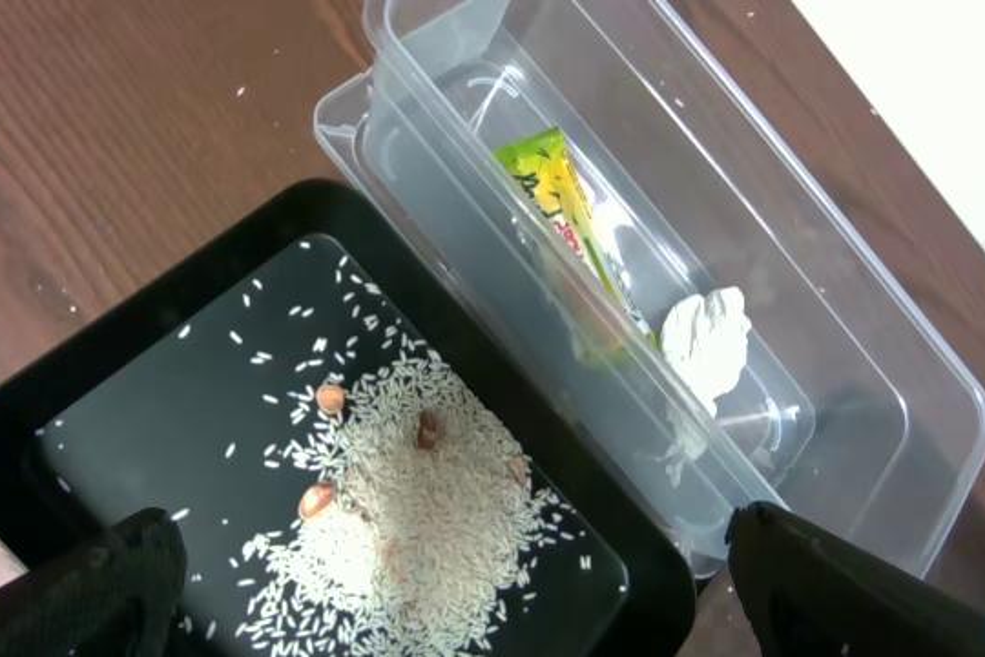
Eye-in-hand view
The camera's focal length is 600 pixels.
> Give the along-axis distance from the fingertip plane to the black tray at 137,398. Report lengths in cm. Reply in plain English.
The black tray at 137,398: 15.1 cm.
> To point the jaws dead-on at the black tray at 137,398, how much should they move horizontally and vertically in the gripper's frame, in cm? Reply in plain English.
The sideways and vertical offset from the gripper's axis to the black tray at 137,398 is 14.0 cm to the left and 6.9 cm down.
